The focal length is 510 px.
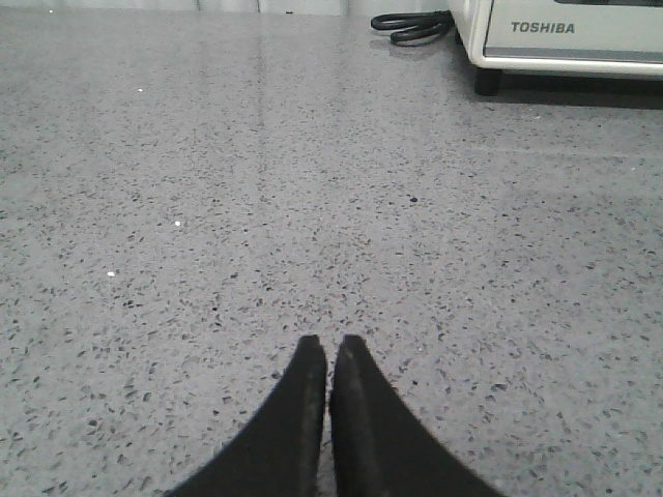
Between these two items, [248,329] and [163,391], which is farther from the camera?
[248,329]

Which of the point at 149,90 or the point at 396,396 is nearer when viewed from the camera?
the point at 396,396

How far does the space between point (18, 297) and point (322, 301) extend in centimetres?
12.0

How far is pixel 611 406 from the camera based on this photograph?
160mm

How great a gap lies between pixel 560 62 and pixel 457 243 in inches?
6.86

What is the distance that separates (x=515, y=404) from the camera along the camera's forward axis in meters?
0.161

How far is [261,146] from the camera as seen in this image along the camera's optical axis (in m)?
0.315

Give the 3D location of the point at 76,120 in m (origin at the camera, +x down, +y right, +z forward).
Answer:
(-0.071, -0.174, 0.347)

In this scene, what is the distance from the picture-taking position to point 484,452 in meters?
0.148

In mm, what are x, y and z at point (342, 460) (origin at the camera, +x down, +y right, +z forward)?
(41, 2, 88)

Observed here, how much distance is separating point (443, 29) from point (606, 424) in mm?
460

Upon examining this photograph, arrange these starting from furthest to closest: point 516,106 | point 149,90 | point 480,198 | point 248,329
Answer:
point 149,90 > point 516,106 > point 480,198 > point 248,329

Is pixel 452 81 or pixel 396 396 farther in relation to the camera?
pixel 452 81

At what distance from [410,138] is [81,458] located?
0.248 meters

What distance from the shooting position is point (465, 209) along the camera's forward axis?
10.01 inches

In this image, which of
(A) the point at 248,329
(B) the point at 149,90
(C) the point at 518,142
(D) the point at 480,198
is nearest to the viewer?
(A) the point at 248,329

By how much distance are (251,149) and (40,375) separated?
17.7 cm

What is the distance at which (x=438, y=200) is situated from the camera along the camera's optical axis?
0.859 ft

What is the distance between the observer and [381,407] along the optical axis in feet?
0.258

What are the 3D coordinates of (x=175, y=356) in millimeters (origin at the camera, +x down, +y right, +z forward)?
(46, -54, 177)

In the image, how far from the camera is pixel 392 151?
30.8 centimetres

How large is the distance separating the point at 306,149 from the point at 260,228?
0.284 feet

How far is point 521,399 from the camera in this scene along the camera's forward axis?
6.40 inches
